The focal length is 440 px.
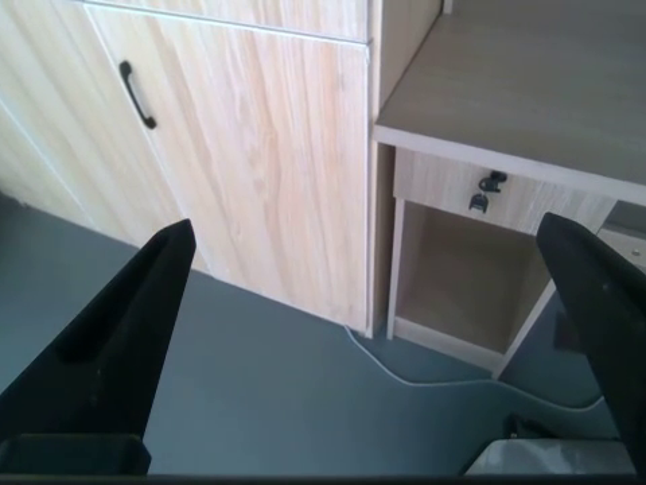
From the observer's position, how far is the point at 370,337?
1073mm

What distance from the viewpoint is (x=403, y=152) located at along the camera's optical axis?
0.61 metres

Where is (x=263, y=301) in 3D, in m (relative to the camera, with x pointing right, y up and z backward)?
(-0.153, -0.154, -1.186)

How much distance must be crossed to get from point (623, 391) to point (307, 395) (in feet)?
3.27

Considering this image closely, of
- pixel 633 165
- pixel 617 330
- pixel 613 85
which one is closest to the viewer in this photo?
pixel 617 330

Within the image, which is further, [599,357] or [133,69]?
[133,69]

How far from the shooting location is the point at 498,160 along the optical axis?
551mm

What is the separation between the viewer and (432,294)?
3.424 ft

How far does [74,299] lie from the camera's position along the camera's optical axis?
118.2cm

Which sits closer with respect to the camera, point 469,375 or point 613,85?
point 613,85

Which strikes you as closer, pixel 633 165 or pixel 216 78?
pixel 633 165

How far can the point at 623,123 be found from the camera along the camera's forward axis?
22.35 inches

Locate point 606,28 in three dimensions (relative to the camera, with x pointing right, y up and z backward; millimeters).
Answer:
(447, 335, -706)

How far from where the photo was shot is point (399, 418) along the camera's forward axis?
999mm

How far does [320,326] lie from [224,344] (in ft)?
0.80

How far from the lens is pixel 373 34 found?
515 mm

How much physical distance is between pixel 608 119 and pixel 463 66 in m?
0.21

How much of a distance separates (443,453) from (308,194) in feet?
2.09

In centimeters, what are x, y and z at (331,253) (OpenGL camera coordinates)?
(2.0, -2.1, -84.7)

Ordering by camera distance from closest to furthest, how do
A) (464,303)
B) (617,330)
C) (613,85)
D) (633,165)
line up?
(617,330), (633,165), (613,85), (464,303)

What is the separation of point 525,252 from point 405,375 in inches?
16.48

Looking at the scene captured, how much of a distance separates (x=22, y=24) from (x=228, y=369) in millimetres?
782

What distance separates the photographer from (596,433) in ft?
3.15
